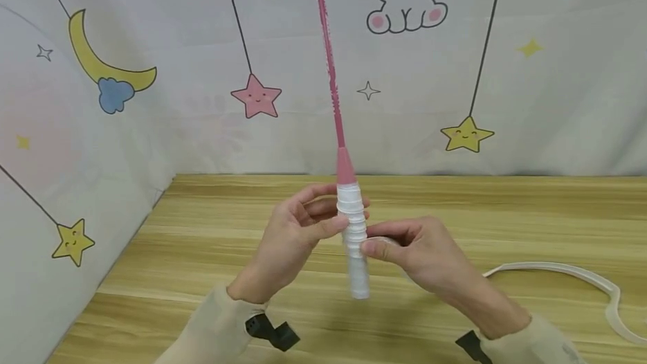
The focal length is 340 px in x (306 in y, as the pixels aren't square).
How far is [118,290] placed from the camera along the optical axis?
55.3 centimetres

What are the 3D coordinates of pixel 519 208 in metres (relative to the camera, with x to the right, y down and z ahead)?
(0.341, 0.051, 0.635)

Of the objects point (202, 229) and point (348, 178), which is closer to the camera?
point (348, 178)

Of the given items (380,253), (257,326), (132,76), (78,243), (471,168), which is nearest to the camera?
(257,326)

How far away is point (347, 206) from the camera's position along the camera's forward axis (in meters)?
0.367

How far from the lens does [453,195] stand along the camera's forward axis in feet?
2.167

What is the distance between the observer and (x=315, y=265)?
22.94 inches

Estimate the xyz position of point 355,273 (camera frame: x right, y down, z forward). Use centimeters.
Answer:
(3.7, 11.7, 39.3)

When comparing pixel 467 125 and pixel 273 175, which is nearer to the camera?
pixel 467 125

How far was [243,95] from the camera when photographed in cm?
66.7

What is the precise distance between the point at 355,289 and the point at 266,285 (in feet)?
0.354

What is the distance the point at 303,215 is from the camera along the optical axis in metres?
0.396

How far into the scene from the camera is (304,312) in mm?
500

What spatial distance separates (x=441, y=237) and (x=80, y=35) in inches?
26.52

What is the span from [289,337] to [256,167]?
482mm

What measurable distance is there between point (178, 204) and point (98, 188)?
0.174 meters

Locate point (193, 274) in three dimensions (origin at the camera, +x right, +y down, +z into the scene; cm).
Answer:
(-23.0, 18.3, 57.8)

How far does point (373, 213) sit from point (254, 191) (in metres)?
0.284

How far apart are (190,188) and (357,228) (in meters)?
0.526

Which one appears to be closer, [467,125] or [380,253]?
[380,253]

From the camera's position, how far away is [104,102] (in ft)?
1.952

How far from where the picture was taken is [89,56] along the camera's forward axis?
57.5cm

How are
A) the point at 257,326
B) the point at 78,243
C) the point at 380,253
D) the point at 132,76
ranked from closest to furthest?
the point at 257,326, the point at 380,253, the point at 78,243, the point at 132,76
